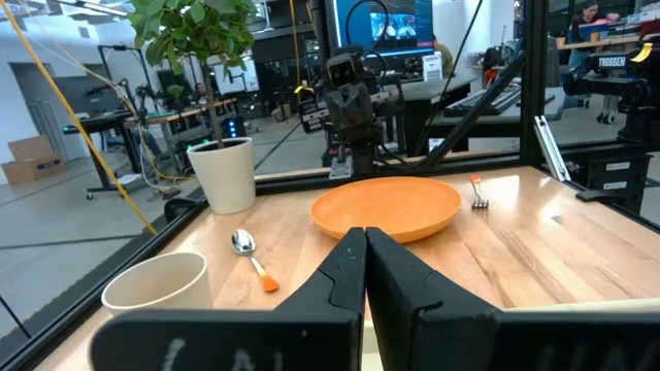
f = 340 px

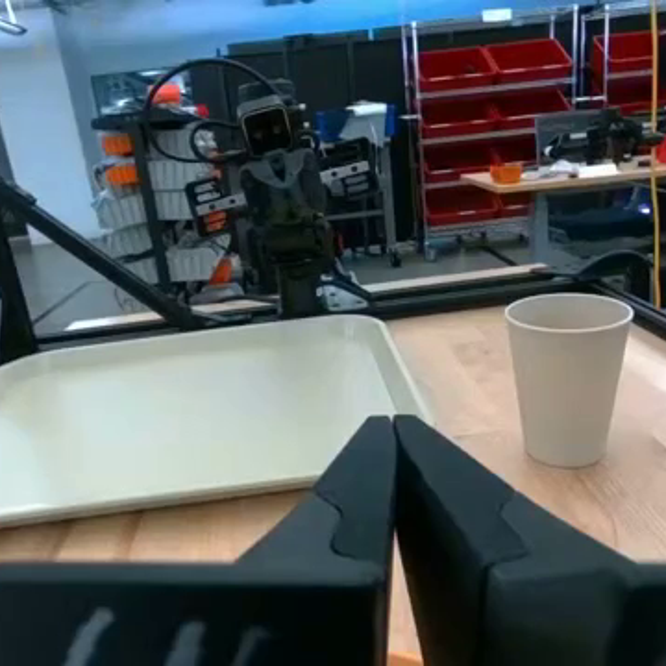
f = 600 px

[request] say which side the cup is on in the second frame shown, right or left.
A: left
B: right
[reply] B
